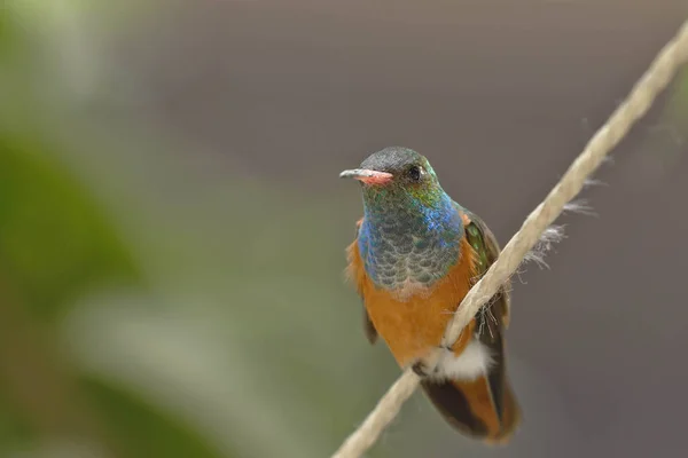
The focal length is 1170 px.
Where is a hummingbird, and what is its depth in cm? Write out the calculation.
Position in the image: (429, 291)
Edge pixels: (378, 151), (491, 442)
Size in the image = sqrt((491 - 378)^2 + (442 - 151)^2) = 312 px
Physical size ≈ 8.2 cm
Depth = focal length * physical size / size in the image = 1170 * 8.2 / 312 = 30.8 cm
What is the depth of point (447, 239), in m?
0.297
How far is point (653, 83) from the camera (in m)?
0.220
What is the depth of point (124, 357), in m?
0.459
